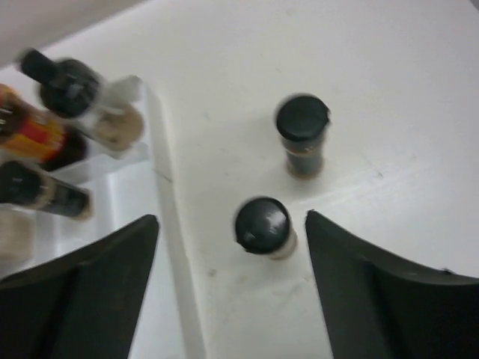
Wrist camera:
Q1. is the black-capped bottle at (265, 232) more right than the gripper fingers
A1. Yep

